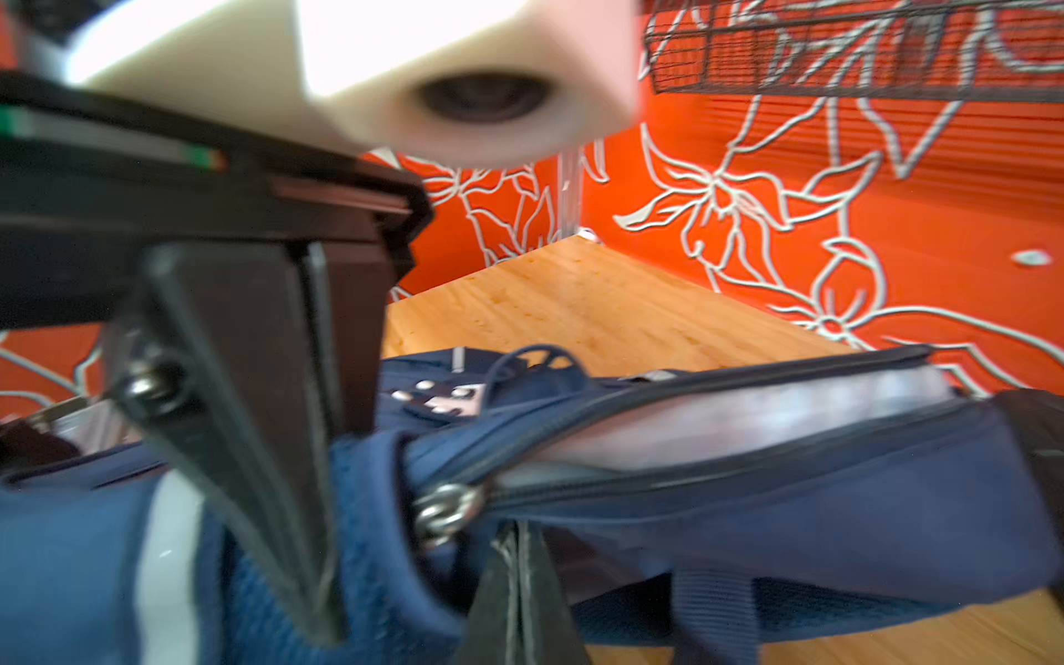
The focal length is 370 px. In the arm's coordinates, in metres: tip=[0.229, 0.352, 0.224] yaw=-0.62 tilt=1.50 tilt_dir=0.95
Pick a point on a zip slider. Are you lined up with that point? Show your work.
Zip slider: pixel (452, 504)
Going straight down, the gripper lands at: (515, 533)
Error right in the image ≈ -0.012 m
Error up in the image ≈ -0.006 m (measured parallel to the ground, though from here the point appears above the landing spot)
Image right, in the arm's axes = (cos(yaw), sin(yaw)) = (cos(-0.62), sin(-0.62)) = (0.814, -0.581)
Image up, in the arm's axes = (-sin(yaw), cos(yaw)) = (0.581, 0.814)
Move = error right × image right + error up × image up = -0.012 × (0.814, -0.581) + (-0.006) × (0.581, 0.814) = (-0.013, 0.002) m
New position = tip + move = (0.229, 0.352) + (-0.013, 0.002) = (0.216, 0.354) m
Distance to move = √((-0.013)² + 0.002²) = 0.013 m
Lined up (within 0.02 m)? 0.013 < 0.02, so yes
